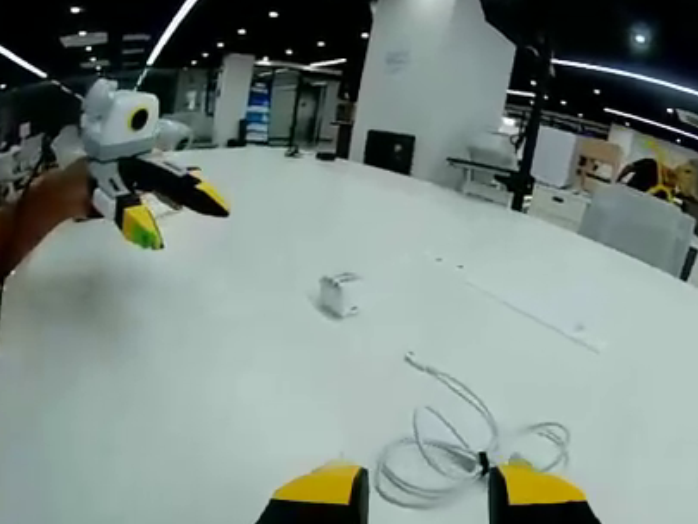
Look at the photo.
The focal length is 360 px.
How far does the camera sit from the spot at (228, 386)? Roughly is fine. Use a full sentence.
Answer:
The spot at (228, 386) has a depth from the camera of 10 inches.
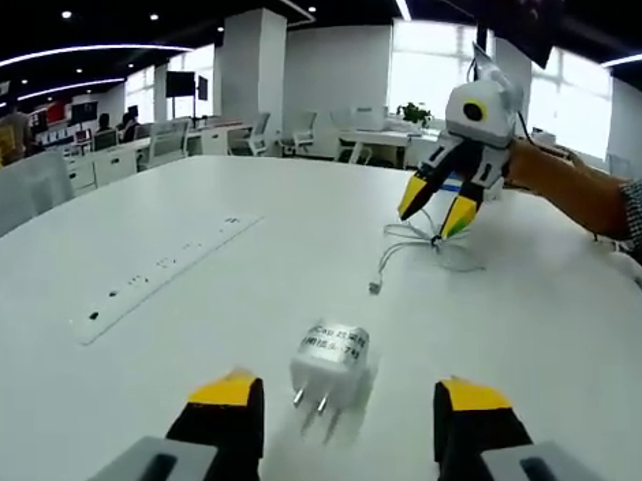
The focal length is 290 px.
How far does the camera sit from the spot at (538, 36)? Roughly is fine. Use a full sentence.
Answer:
The spot at (538, 36) has a depth from the camera of 22 inches.
